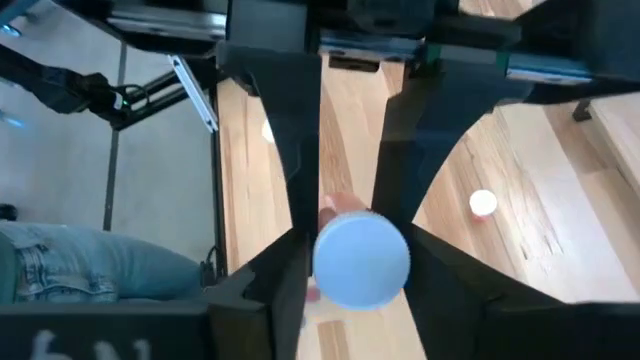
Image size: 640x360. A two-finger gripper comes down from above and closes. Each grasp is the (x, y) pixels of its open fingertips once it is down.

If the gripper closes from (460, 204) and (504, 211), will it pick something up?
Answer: Yes

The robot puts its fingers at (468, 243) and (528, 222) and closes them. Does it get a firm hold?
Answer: No

